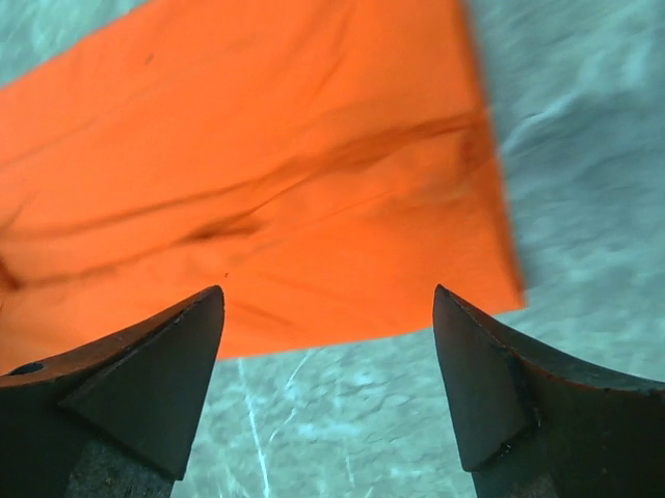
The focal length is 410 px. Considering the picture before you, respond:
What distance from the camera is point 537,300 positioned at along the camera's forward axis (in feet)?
0.672

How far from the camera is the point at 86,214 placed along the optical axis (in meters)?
0.278

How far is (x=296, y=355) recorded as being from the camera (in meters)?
0.272

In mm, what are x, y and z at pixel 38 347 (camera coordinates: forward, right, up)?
(350, -262, -87)

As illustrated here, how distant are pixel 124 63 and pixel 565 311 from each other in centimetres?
27.8

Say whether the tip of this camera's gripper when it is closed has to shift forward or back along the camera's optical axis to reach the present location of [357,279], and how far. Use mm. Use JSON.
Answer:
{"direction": "forward", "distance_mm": 84}

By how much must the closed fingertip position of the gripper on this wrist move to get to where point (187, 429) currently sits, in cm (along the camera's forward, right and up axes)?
(-3.5, -3.8, -3.3)

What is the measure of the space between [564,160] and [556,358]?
0.414 ft

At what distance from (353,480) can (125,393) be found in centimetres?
26.3

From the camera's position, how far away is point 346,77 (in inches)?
7.65

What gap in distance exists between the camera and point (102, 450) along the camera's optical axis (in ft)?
0.245

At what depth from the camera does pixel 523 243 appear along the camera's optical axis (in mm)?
197

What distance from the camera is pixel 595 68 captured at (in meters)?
0.164

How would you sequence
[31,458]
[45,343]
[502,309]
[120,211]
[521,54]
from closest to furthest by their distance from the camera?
[31,458]
[521,54]
[502,309]
[120,211]
[45,343]

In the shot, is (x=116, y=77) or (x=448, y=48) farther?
(x=116, y=77)

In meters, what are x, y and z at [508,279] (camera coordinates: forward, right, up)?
(0.204, 0.084, -0.016)

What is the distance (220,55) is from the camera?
0.214 metres

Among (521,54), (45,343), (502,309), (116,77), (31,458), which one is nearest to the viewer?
(31,458)

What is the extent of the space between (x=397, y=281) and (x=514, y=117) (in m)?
0.100

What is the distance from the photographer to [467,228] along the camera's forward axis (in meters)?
0.202

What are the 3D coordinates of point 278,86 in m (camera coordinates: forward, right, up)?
(0.210, -0.032, 0.083)

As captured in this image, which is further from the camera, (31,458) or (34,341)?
(34,341)

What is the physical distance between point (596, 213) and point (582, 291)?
0.129ft

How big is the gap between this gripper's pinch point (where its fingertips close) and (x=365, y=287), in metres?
0.087

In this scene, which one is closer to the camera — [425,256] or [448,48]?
[448,48]

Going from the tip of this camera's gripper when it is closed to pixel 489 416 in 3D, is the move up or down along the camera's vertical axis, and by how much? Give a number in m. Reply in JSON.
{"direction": "down", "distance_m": 0.019}

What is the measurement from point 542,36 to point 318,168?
0.116 meters
